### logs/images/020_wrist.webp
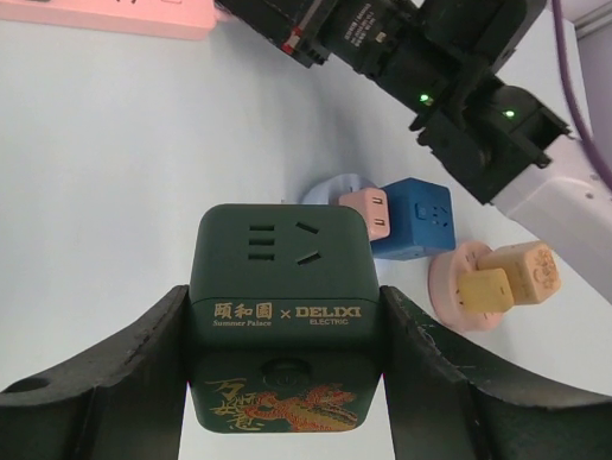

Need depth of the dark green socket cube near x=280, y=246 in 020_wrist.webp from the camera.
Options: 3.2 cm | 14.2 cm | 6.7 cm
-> 14.2 cm
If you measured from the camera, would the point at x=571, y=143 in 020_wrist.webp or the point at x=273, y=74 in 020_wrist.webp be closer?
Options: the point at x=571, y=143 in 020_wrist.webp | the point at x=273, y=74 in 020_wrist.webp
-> the point at x=571, y=143 in 020_wrist.webp
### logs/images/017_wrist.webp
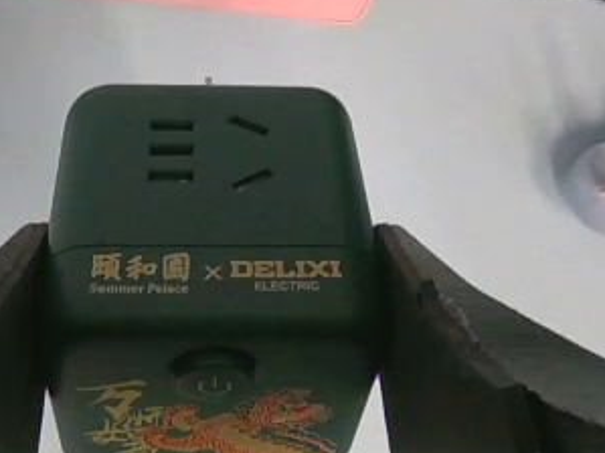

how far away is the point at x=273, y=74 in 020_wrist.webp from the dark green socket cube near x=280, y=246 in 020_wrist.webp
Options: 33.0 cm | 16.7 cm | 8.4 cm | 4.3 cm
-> 33.0 cm
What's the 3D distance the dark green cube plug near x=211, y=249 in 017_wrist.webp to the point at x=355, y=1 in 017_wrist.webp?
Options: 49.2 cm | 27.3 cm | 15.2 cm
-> 15.2 cm
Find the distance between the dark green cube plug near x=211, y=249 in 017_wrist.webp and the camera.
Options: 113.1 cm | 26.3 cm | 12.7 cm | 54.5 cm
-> 12.7 cm
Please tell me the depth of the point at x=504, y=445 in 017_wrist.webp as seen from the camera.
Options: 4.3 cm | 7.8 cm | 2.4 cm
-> 7.8 cm
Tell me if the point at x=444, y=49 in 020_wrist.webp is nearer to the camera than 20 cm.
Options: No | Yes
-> No
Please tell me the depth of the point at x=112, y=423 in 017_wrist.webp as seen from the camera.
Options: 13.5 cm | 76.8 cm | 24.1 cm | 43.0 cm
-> 13.5 cm
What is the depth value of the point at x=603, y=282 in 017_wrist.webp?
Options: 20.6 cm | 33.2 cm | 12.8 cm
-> 33.2 cm
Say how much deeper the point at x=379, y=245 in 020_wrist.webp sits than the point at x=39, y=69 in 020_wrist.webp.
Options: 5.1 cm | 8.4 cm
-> 8.4 cm
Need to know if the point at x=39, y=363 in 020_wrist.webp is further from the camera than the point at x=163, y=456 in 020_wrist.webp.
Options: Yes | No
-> Yes
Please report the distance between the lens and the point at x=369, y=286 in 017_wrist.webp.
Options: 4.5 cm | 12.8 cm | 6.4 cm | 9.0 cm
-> 12.8 cm
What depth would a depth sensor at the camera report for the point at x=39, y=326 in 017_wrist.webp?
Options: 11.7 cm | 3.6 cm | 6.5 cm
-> 11.7 cm
